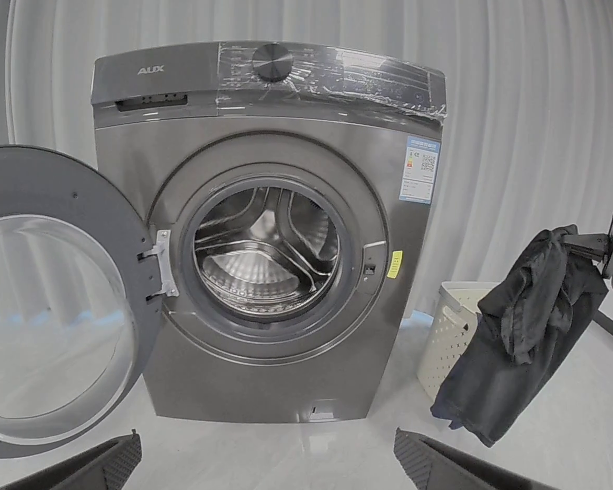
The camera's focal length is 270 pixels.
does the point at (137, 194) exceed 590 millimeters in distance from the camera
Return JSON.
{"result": false}
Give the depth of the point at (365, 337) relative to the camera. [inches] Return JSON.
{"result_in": 22.4}
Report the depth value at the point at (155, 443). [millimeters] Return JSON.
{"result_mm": 502}
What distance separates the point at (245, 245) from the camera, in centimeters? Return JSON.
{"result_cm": 78.0}
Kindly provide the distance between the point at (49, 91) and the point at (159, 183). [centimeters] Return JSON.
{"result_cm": 85.8}
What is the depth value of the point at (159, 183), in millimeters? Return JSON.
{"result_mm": 416}
